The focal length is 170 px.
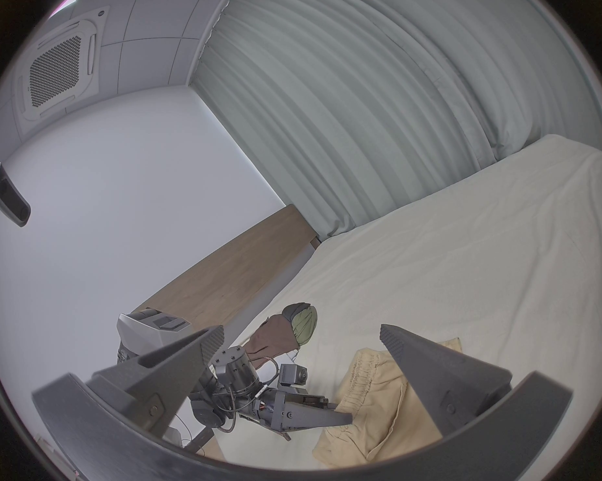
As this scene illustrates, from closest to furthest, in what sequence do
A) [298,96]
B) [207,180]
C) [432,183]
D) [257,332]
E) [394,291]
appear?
[394,291] < [257,332] < [432,183] < [298,96] < [207,180]

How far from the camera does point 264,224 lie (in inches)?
52.48

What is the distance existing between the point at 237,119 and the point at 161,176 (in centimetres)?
88.4

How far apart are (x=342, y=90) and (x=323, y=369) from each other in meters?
1.403

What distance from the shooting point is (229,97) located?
126.5 cm

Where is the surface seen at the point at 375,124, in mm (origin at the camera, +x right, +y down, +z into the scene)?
(465, -724, 882)

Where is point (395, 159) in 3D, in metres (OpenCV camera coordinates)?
(0.605, -0.514, 0.934)

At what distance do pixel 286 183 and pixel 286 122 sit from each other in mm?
517

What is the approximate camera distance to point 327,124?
1.033 meters

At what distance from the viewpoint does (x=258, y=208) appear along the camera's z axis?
143.2cm

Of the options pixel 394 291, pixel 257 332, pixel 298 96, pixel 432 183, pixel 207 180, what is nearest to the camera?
pixel 394 291

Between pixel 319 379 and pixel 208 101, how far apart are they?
2.363 metres

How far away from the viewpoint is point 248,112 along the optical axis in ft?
4.147

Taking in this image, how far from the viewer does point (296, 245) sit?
1442mm

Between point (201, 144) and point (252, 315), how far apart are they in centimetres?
149.9

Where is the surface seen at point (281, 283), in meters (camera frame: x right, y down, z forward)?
(-0.146, 0.317, 1.227)

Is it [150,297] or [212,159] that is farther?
[212,159]

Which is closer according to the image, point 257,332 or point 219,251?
point 257,332

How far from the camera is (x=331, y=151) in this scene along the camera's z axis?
44.93 inches

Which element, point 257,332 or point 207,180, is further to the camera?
point 207,180

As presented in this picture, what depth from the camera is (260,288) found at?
1.110m

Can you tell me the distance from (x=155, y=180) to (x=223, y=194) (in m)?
0.547

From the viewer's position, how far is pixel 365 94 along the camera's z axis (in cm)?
79.7
